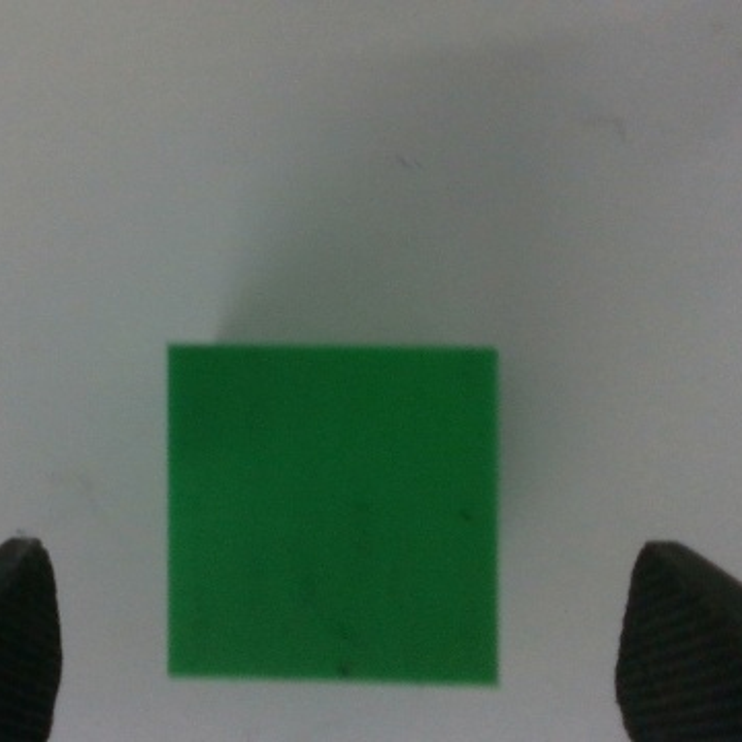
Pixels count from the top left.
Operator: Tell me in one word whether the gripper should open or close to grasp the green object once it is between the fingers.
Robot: Close
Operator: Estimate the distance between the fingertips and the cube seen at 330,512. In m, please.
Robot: The distance from the fingertips to the cube seen at 330,512 is 0.019 m.
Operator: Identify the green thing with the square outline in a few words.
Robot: A plain block
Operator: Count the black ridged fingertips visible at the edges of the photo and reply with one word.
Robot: Two
